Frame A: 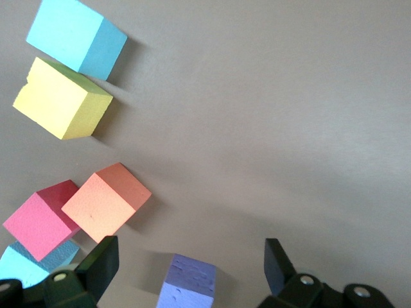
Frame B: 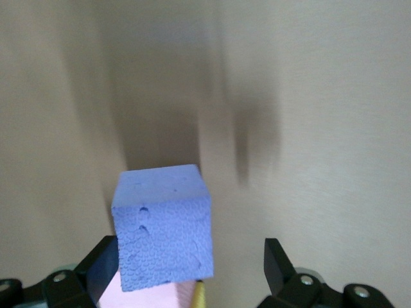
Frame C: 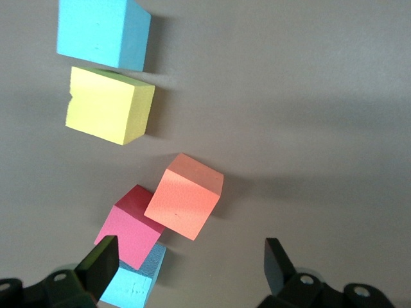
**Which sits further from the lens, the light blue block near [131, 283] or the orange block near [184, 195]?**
the light blue block

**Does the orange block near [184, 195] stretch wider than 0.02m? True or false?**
true

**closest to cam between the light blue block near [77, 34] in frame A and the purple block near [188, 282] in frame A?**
the light blue block

